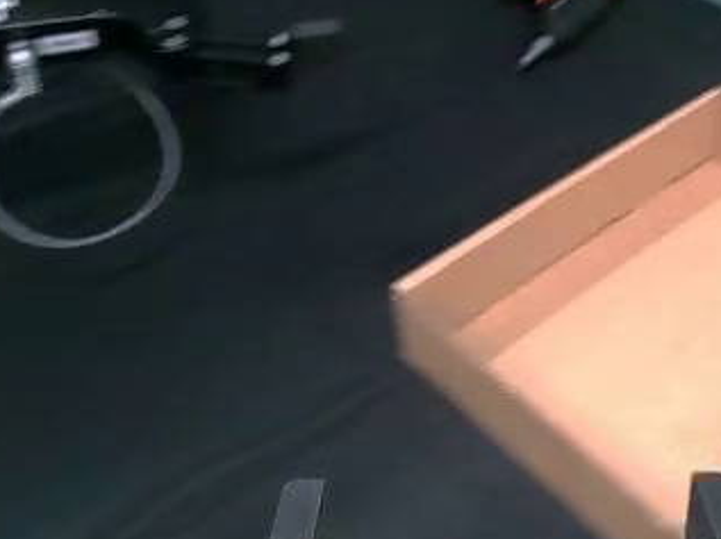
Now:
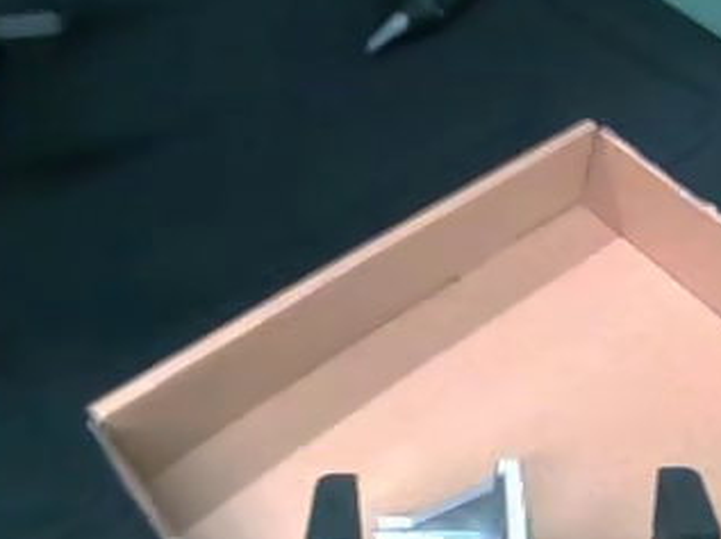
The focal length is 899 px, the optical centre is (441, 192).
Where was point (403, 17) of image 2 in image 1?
[547, 37]
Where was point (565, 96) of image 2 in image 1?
[683, 88]
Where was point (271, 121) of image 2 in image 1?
[457, 120]
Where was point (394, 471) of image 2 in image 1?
[609, 339]
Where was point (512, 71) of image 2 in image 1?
[637, 74]
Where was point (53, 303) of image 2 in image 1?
[325, 248]
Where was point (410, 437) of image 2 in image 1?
[616, 317]
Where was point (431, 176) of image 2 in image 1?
[589, 149]
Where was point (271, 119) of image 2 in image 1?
[456, 119]
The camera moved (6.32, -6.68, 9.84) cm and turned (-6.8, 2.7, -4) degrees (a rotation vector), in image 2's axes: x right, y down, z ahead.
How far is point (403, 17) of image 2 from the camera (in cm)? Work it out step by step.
Match in image 1: (547, 37)
Lens distortion: small
Corrected for the turn = (547, 37) rotated by (6.8, -2.7, 4) degrees = (521, -68)
Parallax in x = 521 - 403 = 118 px
Pixels from centre = 521 - 441 = 80 px
Depth = (focal length · move right - pixels from centre · move ahead) / parallax = (899 · 6.32 - 80 · 9.84) / 118 = (5681.68 - 787.2) / 118 = 4894.48 / 118 = 41.5 cm
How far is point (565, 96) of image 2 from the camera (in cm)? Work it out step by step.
Match in image 1: (683, 88)
Lens distortion: small
Corrected for the turn = (683, 88) rotated by (6.8, -2.7, 4) degrees = (653, -4)
Parallax in y = -4 - 96 = -100 px
Pixels from centre = -4 - 192 = -196 px
Depth = (focal length · move down - pixels from centre · move ahead) / parallax = (899 · (-6.68) - (-196) · 9.84) / (-100) = (-6005.32 - (-1928.64)) / (-100) = -4076.68 / (-100) = 40.8 cm
